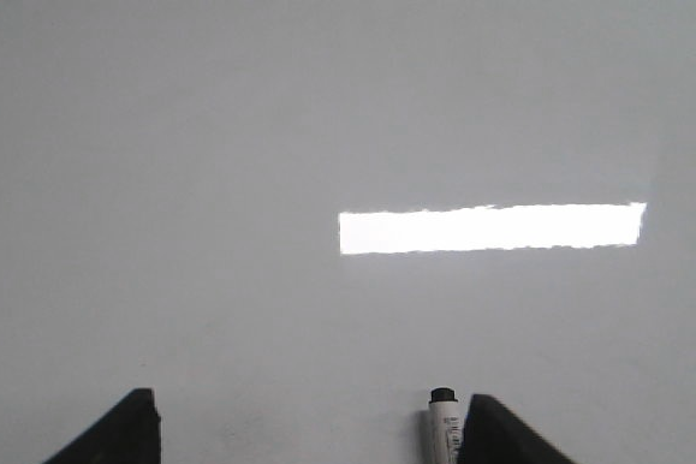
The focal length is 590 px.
is the whiteboard seen at x=287, y=180 more right than the gripper fingers
Return a boolean.
false

How far is the whiteboard seen at x=287, y=180 beyond where the jaws currently end, along the gripper axis (inches)?
11.5 inches

